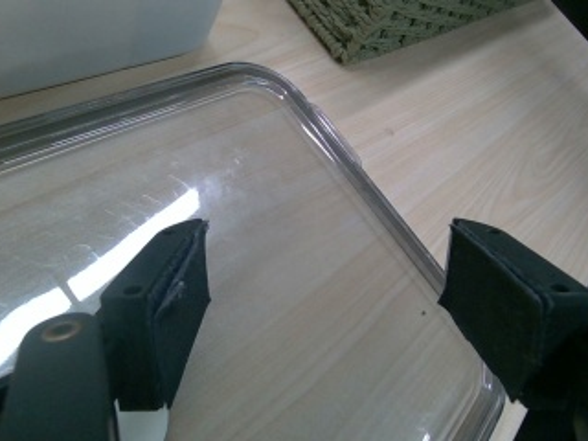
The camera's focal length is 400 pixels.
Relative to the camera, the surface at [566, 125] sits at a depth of 34.1 centimeters.
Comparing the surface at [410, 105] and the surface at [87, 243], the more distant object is the surface at [410, 105].
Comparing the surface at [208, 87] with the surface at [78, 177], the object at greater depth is the surface at [208, 87].
